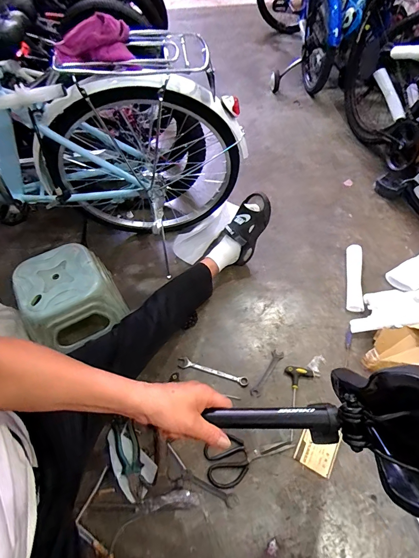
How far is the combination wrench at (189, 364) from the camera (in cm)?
93.5
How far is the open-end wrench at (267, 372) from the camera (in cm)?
93.7
